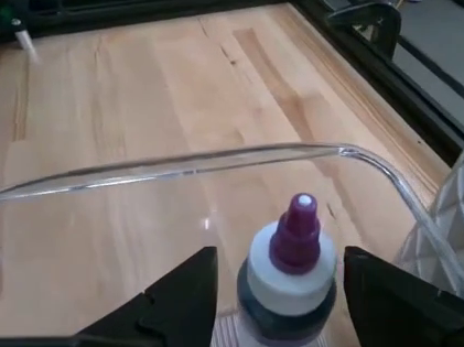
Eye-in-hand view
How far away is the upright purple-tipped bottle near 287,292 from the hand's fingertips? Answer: ~1.1 cm
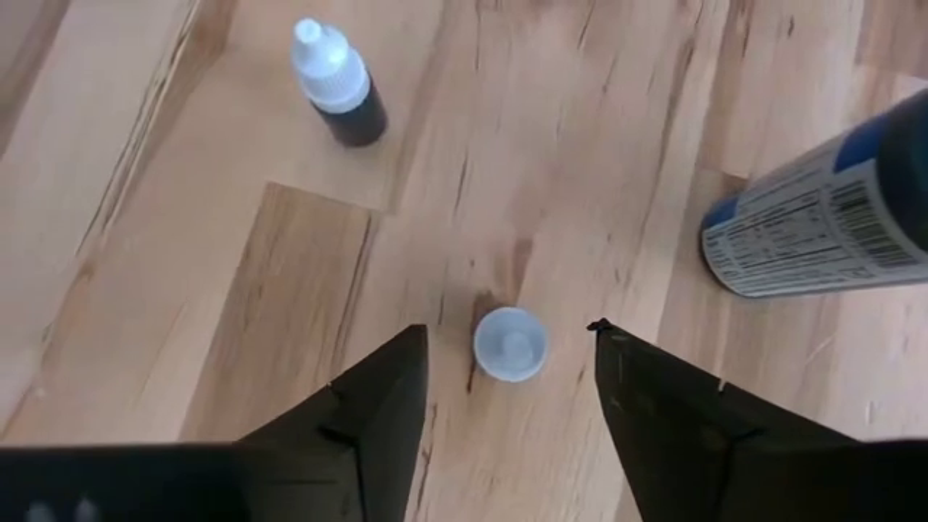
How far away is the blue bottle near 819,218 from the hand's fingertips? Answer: ~6.8 cm
